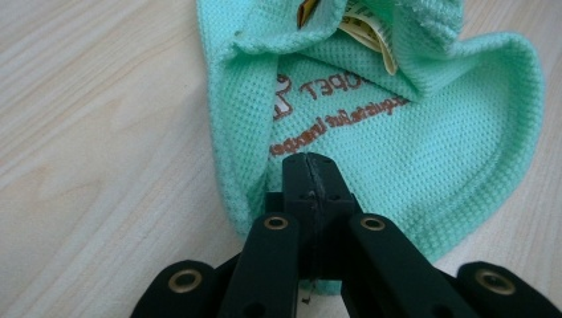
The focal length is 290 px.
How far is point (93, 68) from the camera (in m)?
0.130
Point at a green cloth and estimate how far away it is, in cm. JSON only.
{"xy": [398, 133], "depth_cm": 10.6}
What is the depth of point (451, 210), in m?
0.096
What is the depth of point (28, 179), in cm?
11.2
